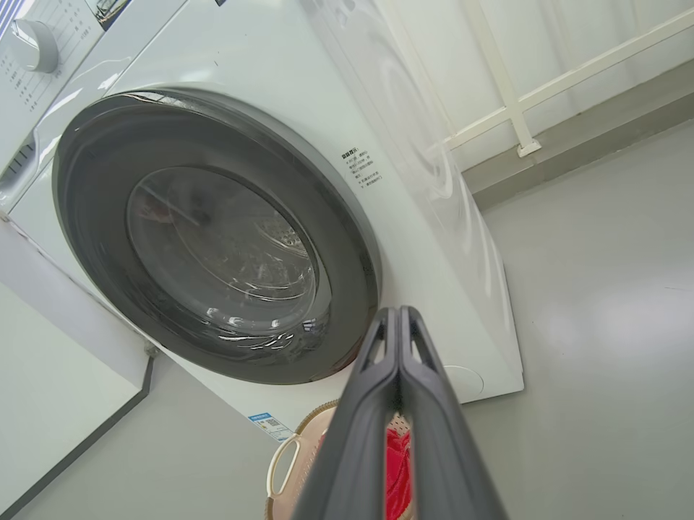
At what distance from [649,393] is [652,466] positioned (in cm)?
11.6

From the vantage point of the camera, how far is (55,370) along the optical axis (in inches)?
67.46

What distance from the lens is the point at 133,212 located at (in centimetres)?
57.4

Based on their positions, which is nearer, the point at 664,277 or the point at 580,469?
the point at 580,469

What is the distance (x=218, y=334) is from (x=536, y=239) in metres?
0.838

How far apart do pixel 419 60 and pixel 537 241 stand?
77.2cm

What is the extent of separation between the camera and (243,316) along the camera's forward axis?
26.76 inches

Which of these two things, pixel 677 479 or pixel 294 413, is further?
pixel 294 413

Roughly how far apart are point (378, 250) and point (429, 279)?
83 mm

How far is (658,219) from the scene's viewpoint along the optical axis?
0.731 meters

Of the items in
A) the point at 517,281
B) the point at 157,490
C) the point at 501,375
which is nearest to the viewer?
the point at 501,375

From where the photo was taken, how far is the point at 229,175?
0.464m

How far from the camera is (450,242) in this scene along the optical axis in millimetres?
513

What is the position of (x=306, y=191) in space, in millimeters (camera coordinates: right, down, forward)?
(-47, -76, 415)

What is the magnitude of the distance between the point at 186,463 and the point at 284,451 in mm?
691

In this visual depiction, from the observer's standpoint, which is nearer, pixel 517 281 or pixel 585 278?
pixel 585 278

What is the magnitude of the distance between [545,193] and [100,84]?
1144 millimetres

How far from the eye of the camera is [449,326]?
1.742ft

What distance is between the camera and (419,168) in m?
0.524

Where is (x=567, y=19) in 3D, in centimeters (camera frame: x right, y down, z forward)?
(69.2, -76.5, 108.5)

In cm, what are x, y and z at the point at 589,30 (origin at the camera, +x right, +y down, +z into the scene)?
(76.6, -73.5, 108.3)

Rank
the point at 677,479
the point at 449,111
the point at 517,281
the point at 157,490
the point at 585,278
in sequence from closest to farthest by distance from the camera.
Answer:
the point at 677,479
the point at 585,278
the point at 517,281
the point at 157,490
the point at 449,111

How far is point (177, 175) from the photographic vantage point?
19.89 inches
